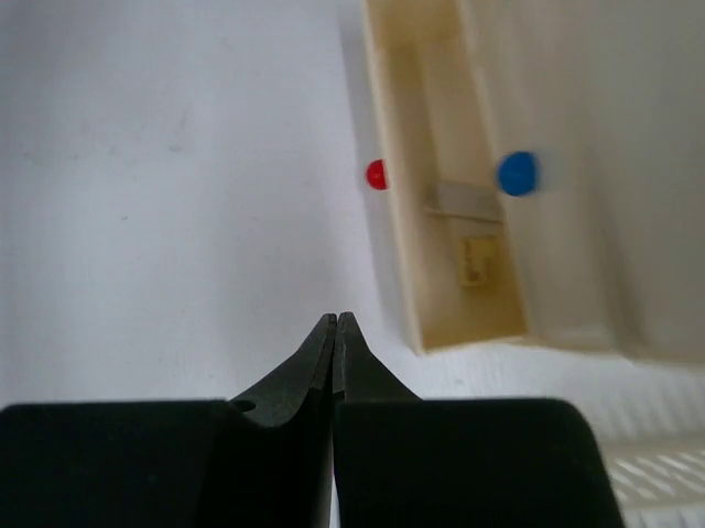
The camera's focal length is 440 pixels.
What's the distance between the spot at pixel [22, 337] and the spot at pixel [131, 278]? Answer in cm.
approximately 9.1 cm

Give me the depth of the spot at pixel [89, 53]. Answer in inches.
approximately 13.7 in

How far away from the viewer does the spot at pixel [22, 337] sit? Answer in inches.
approximately 12.4 in

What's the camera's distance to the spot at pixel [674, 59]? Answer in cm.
approximately 9.0 cm

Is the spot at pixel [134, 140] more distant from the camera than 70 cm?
no

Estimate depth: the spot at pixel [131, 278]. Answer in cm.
approximately 31.6 cm

